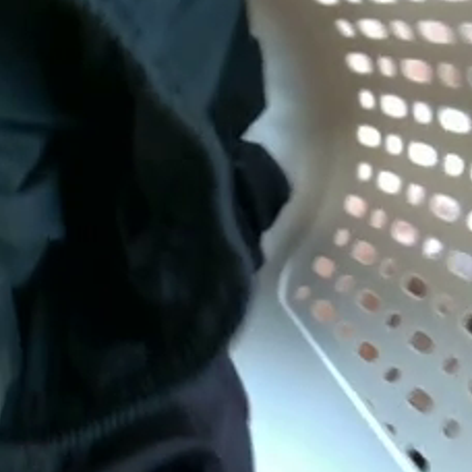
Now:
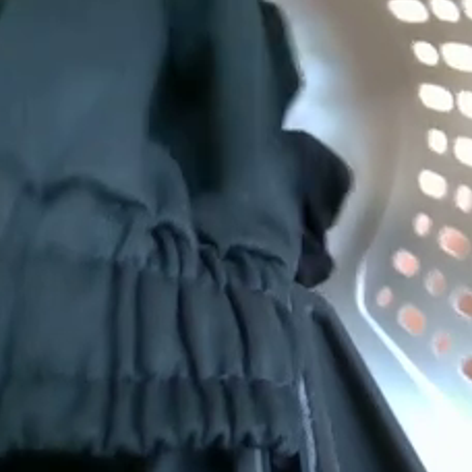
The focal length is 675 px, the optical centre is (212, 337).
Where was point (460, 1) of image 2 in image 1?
[398, 61]
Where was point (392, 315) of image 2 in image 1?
[307, 306]
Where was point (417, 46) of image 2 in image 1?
[361, 92]
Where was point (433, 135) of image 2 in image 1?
[362, 167]
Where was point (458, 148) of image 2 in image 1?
[379, 178]
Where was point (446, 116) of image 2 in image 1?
[373, 152]
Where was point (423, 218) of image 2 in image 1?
[343, 232]
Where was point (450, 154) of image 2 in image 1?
[372, 182]
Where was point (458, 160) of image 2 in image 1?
[378, 187]
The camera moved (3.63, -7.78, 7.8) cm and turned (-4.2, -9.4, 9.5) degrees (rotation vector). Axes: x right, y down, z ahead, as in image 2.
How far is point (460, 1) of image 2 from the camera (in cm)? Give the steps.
Same point in image 1: (398, 61)
Lens distortion: too large to triangulate
Depth by eye ≈ 39.5 cm
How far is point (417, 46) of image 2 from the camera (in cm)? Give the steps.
Same point in image 1: (361, 92)
Lens distortion: small
With the camera's turn undone = (361, 92) rotated by (4.2, 9.4, -9.5) degrees = (438, -12)
Parallax in y = -12 - 46 = -58 px
Pixels from centre = -12 - 337 = -349 px
Depth = (focal length · move down - pixels from centre · move ahead) / parallax = (675 · (-7.78) - (-349) · 7.8) / (-58) = (-5251.5 - (-2722.2)) / (-58) = -2529.3 / (-58) = 43.6 cm
